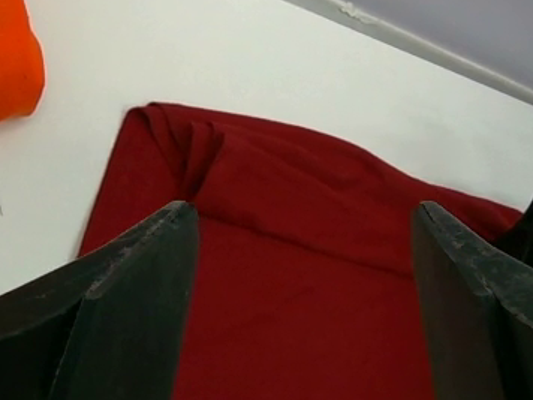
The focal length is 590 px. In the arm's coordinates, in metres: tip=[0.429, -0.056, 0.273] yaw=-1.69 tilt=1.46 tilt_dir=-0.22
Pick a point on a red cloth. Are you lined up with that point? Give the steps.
Red cloth: at (304, 390)
Where the gripper would land if it went straight down: (33, 358)
Gap right in the picture ≈ 0.186 m
Gap up in the picture ≈ -0.001 m
Picture right, in the arm's axes = (cos(yaw), sin(yaw)) = (cos(-1.69), sin(-1.69)) = (-0.119, -0.993)
Picture up, in the arm's axes = (-sin(yaw), cos(yaw)) = (0.993, -0.119)
Move = gap right × picture right + gap up × picture up = 0.186 × (-0.119, -0.993) + (-0.001) × (0.993, -0.119) = (-0.023, -0.185) m
New position = tip + move = (0.429, -0.056) + (-0.023, -0.185) = (0.406, -0.241) m
Length of the move = √((-0.023)² + (-0.185)²) = 0.186 m
Lined up (within 0.02 m)? 0.186 ≥ 0.02, so no
